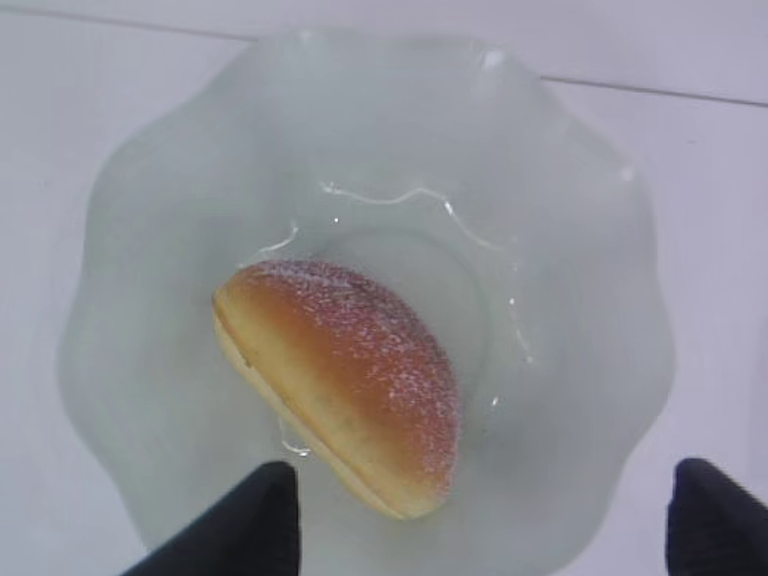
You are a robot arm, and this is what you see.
Input: Who is nearer to the camera, the wavy pale plate at (574, 360) or the bread at (342, 381)?
Output: the bread
Input: Quick check: width of the bread at (342, 381), in m?
Output: 0.058 metres
Input: How long would the bread at (342, 381) be if I held it up to a ruler, in m?
Output: 0.102 metres
